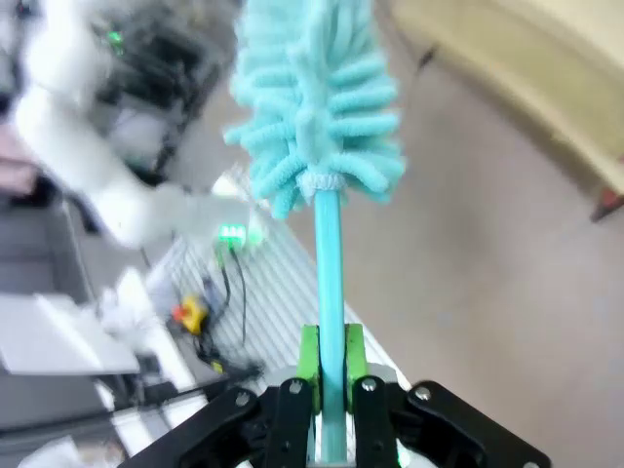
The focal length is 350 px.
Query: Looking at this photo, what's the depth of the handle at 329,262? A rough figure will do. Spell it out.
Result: Thirteen centimetres
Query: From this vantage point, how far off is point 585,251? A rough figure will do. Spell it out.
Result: Forty-one centimetres
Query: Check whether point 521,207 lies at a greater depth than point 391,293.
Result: No
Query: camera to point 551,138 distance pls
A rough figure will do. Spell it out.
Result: Forty-four centimetres
